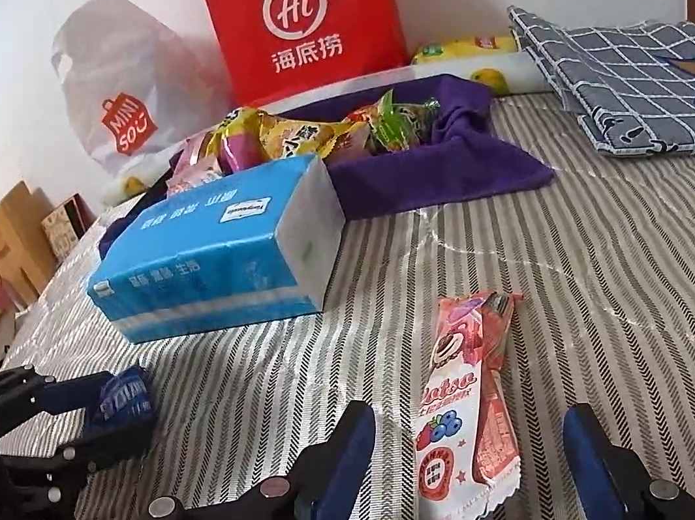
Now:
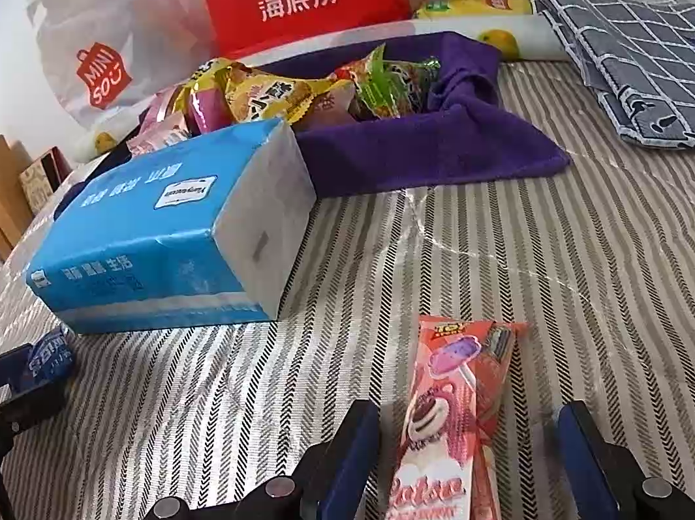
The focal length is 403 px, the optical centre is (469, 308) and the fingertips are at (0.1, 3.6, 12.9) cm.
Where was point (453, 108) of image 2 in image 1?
[453, 139]
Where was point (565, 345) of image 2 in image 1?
[555, 310]
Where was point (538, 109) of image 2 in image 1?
[526, 135]
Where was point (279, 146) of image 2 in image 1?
[316, 175]
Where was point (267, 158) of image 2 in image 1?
[309, 183]
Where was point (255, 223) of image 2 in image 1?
[304, 233]
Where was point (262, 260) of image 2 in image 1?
[308, 262]
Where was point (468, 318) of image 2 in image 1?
[476, 293]
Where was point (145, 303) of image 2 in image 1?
[207, 304]
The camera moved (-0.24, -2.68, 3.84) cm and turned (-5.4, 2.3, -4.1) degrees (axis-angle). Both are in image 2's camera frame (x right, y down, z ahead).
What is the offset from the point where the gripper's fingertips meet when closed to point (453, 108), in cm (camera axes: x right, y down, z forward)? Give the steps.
Match in image 1: (453, 139)
Lens distortion: too large to triangulate
Estimated depth: about 18.3 cm
Right of the camera: about -0.8 cm
Down from the camera: about -10.0 cm
Offset = (right, down, depth) - fingertips = (-0.8, -10.0, 18.3) - (0.1, 3.6, 12.9) = (-0.9, -13.6, 5.4) cm
Would the fingertips close on that exact spot? no
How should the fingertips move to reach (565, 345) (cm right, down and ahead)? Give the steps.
Match in image 1: (555, 310)
Lens distortion: small
Without the rotation = (555, 310) rotated by (5.4, -2.3, 4.1) degrees = (539, 278)
Shift in y = 278 - 345 = -67 px
Pixels from centre = 278 - 308 = -30 px
Depth = (focal length * move down - pixels from centre * move ahead) / shift = (403 * (-2.68) - (-30) * 3.84) / (-67) = (-1080.04 - (-115.2)) / (-67) = -964.84 / (-67) = 14.4 cm
Right of the camera = (x - centre x) * depth / focal length = (565 - 469) * 14.4 / 403 = 3.4 cm
Down from the camera = (y - centre y) * depth / focal length = (345 - 308) * 14.4 / 403 = 1.3 cm
Offset = (right, down, depth) - fingertips = (3.4, 1.3, 14.4) - (0.1, 3.6, 12.9) = (3.3, -2.3, 1.5) cm
Would the fingertips close on that exact spot? no
